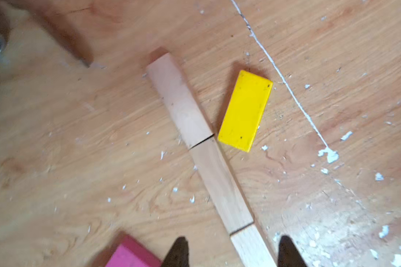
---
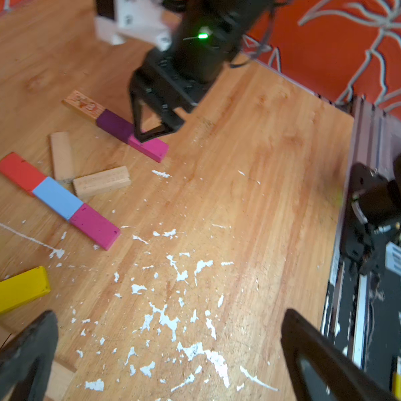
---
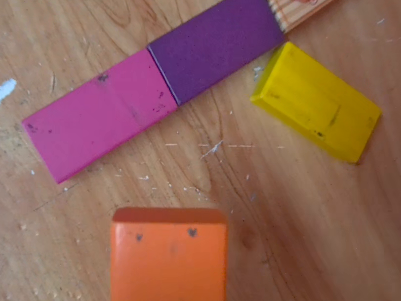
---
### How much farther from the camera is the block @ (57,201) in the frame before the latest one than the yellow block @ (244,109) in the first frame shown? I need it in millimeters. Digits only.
87

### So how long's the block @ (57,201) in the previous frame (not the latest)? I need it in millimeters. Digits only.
60

